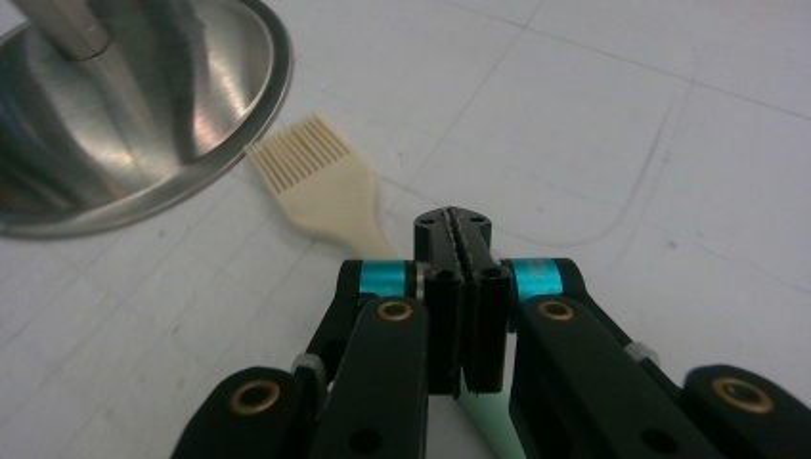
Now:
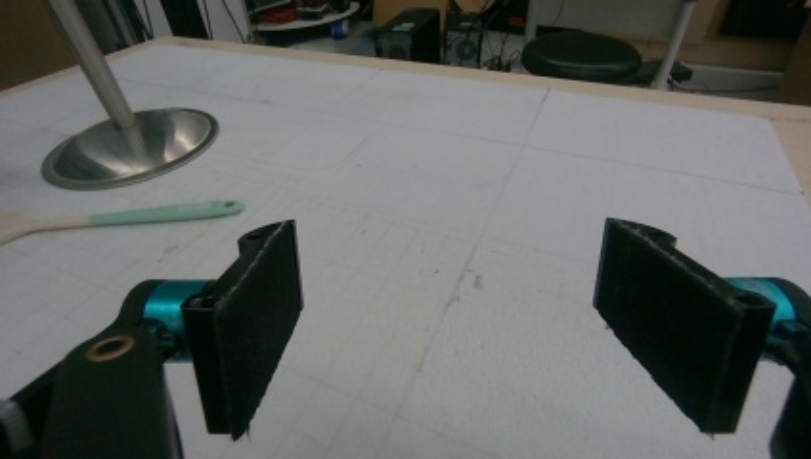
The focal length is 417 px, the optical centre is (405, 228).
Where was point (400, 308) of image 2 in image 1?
out of view
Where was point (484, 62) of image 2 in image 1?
out of view
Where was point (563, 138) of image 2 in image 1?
out of view
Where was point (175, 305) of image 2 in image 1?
on the gripper
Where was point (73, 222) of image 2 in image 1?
out of view
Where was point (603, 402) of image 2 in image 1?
out of view
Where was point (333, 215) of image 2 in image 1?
out of view
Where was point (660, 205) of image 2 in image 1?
out of view
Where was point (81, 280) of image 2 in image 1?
out of view
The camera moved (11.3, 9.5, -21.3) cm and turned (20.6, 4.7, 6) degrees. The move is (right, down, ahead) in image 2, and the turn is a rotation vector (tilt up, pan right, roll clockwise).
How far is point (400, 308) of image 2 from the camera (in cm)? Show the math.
Match in image 1: out of view, so can't triangulate
Depth by eye ≈ 22.7 cm
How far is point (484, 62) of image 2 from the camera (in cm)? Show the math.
Match in image 1: out of view, so can't triangulate
Depth by eye ≈ 207.5 cm
